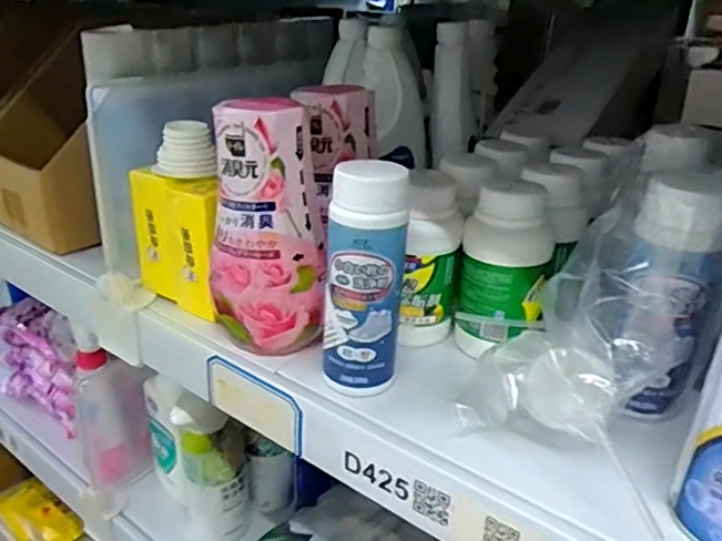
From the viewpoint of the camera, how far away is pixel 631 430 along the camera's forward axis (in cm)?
38.4

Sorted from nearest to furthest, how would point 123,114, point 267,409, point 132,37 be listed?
1. point 267,409
2. point 123,114
3. point 132,37

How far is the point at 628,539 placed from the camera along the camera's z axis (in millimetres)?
328

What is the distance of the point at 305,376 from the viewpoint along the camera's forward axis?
1.404 ft

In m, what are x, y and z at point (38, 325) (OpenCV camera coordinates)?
(-0.436, 0.074, 0.824)

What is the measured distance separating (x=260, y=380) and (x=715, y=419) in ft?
0.896

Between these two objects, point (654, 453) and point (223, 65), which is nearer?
point (654, 453)

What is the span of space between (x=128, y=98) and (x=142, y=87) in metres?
0.021

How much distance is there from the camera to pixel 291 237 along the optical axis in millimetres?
417

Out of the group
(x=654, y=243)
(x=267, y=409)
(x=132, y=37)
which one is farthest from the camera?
(x=132, y=37)

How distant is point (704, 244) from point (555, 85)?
0.399m

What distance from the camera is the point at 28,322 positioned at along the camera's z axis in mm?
838

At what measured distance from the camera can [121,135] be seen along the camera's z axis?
0.498 meters

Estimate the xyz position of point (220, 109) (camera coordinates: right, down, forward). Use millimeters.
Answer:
(-91, -104, 401)

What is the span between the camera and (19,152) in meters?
0.734

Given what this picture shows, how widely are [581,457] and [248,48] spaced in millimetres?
502

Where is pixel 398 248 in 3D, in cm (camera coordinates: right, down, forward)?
(2.2, -1.3, 38.0)

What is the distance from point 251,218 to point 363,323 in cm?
10.3

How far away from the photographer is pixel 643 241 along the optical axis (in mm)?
345

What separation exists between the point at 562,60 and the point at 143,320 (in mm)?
528

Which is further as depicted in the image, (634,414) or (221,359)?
(221,359)

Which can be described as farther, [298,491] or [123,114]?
[298,491]

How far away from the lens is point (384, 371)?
0.408 metres
